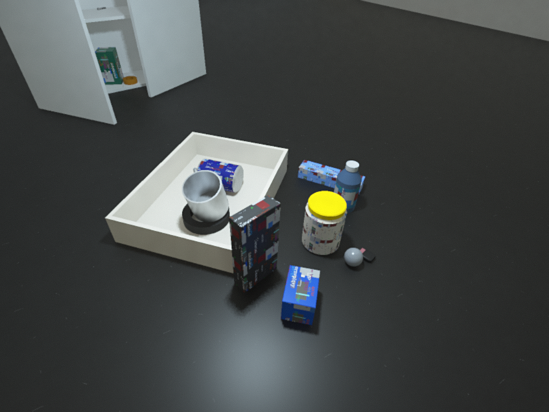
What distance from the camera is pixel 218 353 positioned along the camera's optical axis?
555 mm

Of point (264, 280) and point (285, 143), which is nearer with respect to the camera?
point (264, 280)

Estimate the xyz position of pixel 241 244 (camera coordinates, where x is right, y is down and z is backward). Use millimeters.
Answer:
(-57, 65, -555)

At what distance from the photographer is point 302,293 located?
58.1cm

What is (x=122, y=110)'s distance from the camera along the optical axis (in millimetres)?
1242

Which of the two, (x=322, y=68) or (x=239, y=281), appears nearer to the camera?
(x=239, y=281)

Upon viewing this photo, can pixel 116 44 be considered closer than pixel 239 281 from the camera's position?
No

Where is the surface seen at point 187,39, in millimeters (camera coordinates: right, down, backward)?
(-375, -712, -1382)

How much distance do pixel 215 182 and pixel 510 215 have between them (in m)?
0.774

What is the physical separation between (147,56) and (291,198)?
2.820 ft

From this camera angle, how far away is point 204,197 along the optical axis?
2.592ft

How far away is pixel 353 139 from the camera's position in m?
1.131

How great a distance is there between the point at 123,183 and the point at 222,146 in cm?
29.7

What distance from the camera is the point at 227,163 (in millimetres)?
855

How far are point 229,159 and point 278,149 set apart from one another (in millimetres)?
168

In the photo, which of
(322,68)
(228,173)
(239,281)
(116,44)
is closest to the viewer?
(239,281)

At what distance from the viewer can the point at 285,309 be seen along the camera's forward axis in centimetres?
58.3

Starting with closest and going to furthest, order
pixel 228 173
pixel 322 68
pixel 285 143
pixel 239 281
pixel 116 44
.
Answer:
pixel 239 281, pixel 228 173, pixel 285 143, pixel 116 44, pixel 322 68

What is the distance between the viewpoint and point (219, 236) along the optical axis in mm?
757

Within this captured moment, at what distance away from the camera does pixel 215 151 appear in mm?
991

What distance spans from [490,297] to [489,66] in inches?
65.76

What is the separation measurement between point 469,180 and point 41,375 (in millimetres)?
1115

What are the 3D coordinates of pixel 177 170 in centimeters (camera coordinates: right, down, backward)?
(-27.8, -10.1, -92.3)
